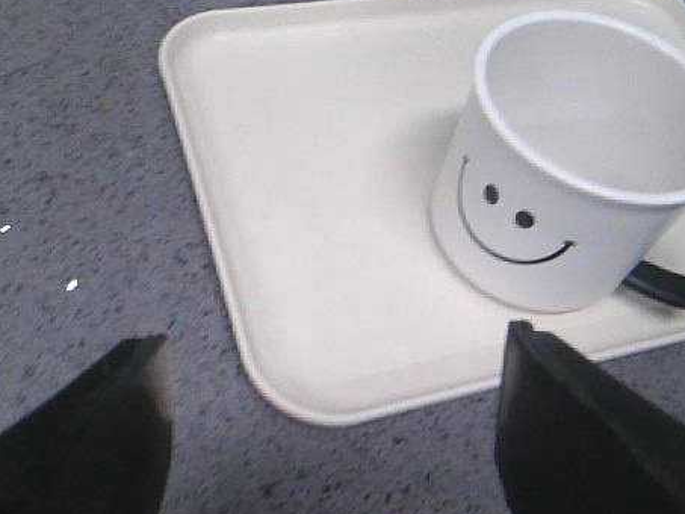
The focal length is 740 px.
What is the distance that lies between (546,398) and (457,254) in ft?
0.681

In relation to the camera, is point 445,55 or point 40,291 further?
point 445,55

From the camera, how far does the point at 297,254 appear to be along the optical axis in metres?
0.306

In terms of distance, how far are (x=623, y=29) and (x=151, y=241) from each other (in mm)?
202

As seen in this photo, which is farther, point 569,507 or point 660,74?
point 660,74

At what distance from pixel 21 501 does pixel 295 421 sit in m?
0.203

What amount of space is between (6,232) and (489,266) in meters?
0.191

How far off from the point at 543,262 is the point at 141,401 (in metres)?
0.203

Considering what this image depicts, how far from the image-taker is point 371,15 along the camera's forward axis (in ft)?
1.269

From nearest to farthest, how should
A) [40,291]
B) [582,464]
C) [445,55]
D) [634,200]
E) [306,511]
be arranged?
1. [582,464]
2. [634,200]
3. [306,511]
4. [40,291]
5. [445,55]

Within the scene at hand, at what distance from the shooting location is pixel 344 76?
14.37 inches

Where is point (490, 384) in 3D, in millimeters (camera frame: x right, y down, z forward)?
(55, 48, 282)

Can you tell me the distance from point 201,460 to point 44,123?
16.6 centimetres

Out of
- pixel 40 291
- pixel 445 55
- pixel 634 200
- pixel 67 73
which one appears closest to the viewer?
pixel 634 200

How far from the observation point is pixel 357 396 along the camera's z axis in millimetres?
278

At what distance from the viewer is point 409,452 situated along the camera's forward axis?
271 millimetres

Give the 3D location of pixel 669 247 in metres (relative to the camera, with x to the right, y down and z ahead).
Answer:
(0.148, -0.005, 0.339)

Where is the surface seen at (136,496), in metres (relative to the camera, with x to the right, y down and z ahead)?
(-0.027, 0.031, 0.100)

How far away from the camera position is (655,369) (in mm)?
306

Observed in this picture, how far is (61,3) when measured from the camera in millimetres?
365

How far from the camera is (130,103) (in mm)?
337

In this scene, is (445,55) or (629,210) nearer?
(629,210)

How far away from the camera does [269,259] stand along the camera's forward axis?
0.996 feet
